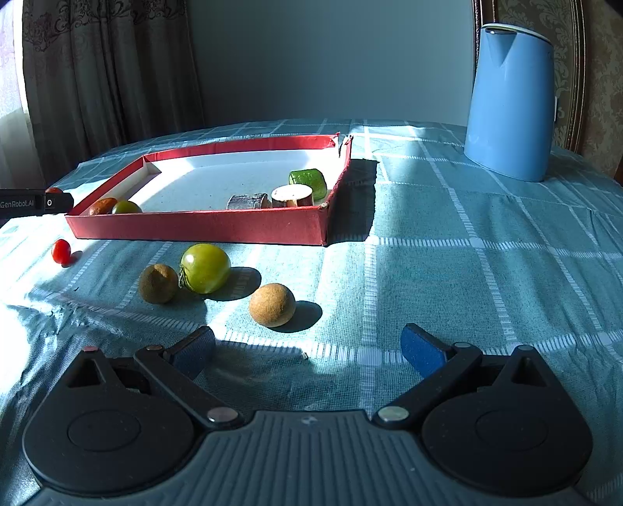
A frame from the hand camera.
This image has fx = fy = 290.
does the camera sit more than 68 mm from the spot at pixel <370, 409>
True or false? True
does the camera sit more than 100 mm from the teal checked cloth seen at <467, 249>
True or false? True
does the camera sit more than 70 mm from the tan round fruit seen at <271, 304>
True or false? True
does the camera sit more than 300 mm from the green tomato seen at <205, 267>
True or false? False
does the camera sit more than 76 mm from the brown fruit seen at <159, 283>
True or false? True
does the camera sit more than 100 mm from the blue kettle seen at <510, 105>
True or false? True
